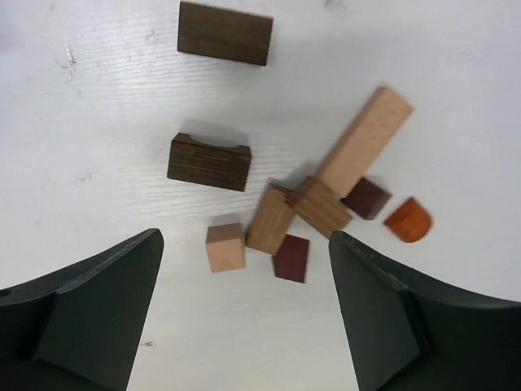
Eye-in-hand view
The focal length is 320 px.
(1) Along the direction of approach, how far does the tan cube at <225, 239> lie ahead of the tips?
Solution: 6 centimetres
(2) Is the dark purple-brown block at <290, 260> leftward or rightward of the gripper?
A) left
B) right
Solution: B) right
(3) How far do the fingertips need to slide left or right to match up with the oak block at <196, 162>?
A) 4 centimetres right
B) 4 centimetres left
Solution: B) 4 centimetres left
